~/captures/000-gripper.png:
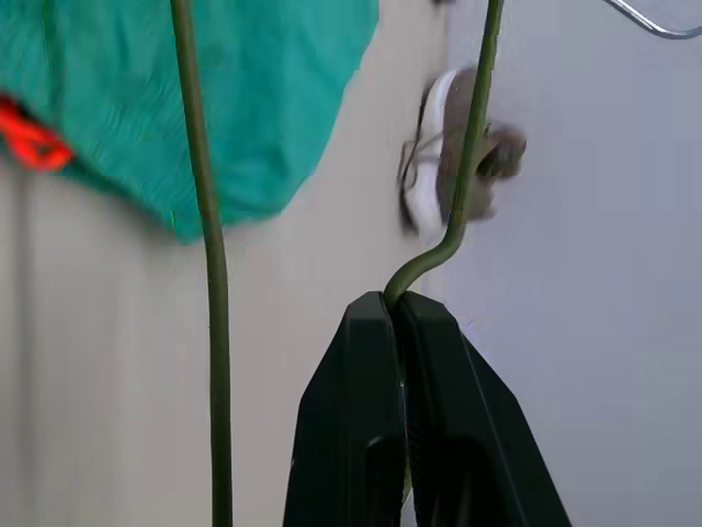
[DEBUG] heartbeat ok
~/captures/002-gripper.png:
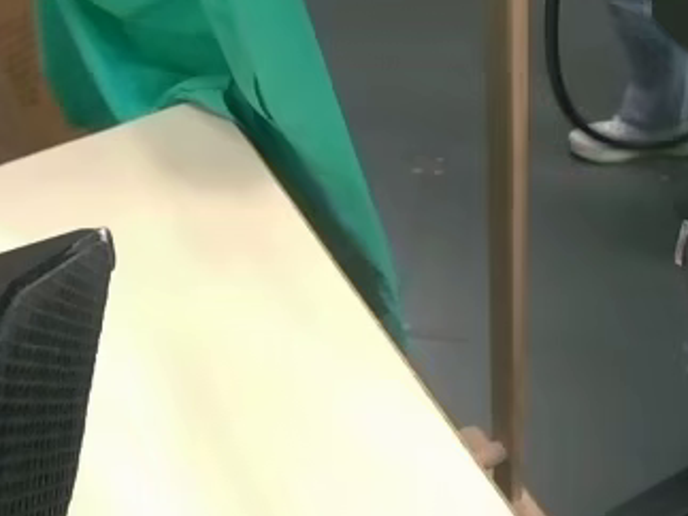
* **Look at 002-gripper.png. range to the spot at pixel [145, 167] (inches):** 19
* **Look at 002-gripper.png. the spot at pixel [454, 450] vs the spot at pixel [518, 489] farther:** spot at pixel [518, 489]
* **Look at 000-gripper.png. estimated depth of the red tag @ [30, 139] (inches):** 6
